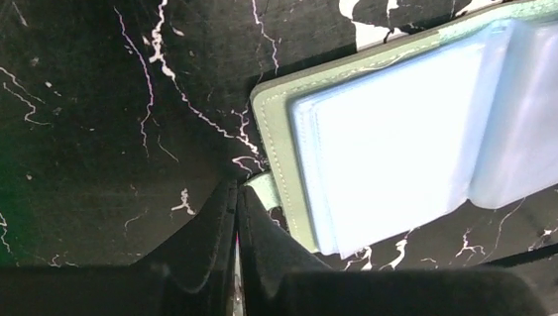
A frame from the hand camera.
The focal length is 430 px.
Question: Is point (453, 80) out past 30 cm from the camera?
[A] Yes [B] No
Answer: B

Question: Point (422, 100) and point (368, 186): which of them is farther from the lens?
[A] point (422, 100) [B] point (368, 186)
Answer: B

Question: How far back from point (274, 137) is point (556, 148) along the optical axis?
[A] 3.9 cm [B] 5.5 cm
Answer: A

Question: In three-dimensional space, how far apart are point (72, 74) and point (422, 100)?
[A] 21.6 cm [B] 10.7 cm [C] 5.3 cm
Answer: B

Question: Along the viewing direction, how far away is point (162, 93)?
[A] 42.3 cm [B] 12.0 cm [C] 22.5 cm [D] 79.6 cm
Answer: B

